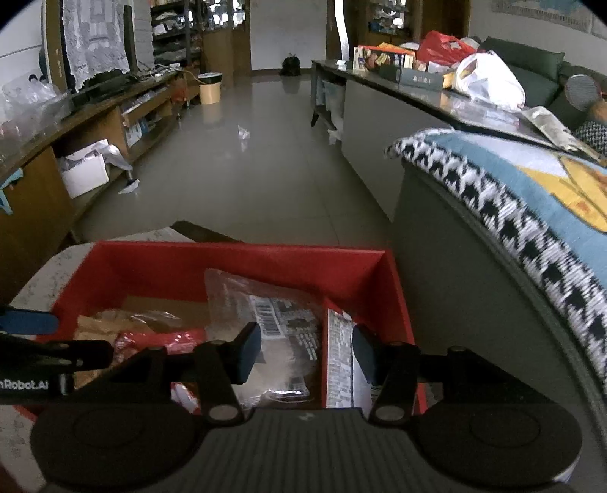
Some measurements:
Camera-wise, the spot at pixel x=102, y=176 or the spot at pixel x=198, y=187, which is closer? The spot at pixel x=102, y=176
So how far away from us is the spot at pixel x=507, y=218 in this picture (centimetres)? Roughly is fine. About 12 cm
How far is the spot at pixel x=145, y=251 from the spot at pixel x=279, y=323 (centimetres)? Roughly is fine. About 15 cm
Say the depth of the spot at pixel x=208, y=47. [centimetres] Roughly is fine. About 227 cm
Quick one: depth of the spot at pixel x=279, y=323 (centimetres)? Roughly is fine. About 20 cm
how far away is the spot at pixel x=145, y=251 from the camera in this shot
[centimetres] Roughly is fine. About 23 cm
